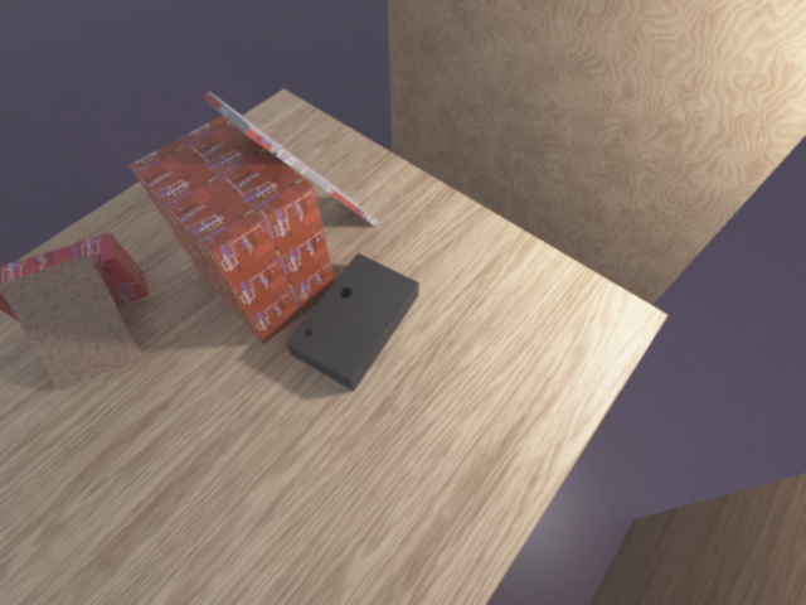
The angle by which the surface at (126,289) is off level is 90°.
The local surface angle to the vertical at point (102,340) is 46°.
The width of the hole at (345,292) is 1.5 centimeters.
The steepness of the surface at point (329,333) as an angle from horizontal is 0°.
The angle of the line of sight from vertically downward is 31°.
